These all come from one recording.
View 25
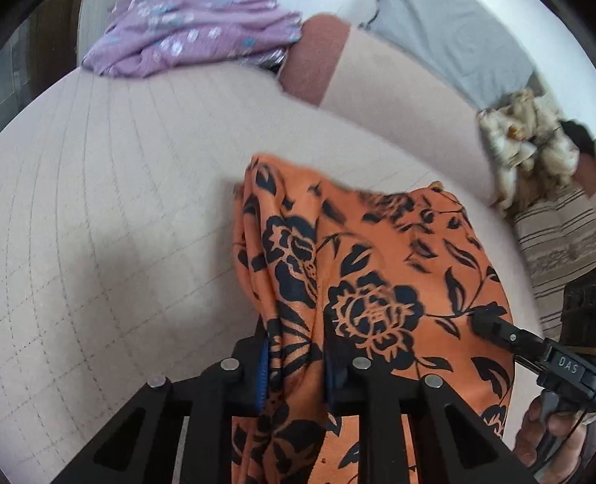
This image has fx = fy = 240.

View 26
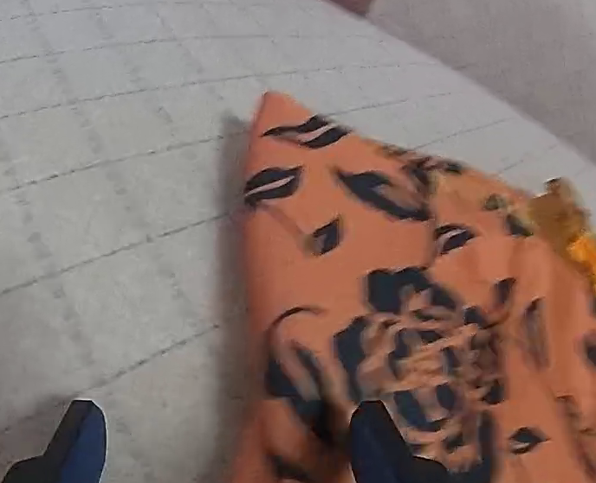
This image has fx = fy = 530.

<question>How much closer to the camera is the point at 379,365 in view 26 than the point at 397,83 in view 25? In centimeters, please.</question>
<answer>26.9 centimeters</answer>
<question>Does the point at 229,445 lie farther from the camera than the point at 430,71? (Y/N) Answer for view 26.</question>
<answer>N</answer>
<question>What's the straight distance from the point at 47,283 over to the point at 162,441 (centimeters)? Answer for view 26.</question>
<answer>5.5 centimeters</answer>
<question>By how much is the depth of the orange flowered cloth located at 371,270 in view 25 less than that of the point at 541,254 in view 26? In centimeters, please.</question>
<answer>5.5 centimeters</answer>
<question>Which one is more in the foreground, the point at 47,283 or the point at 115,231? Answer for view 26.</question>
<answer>the point at 47,283</answer>
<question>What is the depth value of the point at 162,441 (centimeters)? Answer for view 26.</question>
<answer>12.5 centimeters</answer>
